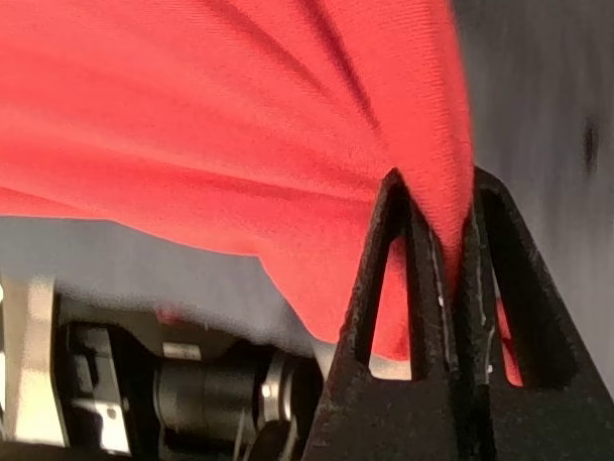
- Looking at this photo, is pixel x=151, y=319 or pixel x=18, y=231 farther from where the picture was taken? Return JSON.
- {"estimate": "pixel x=151, y=319"}
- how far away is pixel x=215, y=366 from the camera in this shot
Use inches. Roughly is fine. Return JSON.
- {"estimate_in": 28}
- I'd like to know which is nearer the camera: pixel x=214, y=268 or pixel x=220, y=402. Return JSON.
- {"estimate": "pixel x=214, y=268"}
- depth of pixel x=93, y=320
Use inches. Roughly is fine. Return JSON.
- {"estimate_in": 29}
